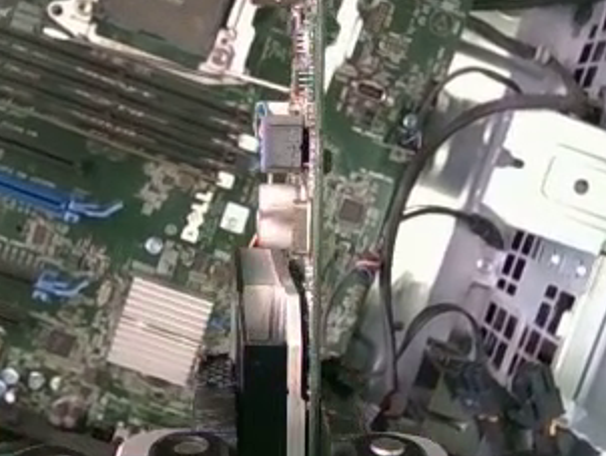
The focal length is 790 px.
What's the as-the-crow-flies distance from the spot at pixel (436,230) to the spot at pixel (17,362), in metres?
0.221m or so.
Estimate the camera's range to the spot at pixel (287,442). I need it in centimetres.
Roughly 13.4cm from the viewpoint.
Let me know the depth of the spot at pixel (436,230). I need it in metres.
Close to 0.417m.
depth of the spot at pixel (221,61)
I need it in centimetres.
Its depth is about 37.2cm.
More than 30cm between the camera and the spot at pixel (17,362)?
Yes.
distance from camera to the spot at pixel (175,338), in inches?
The depth is 15.3in.
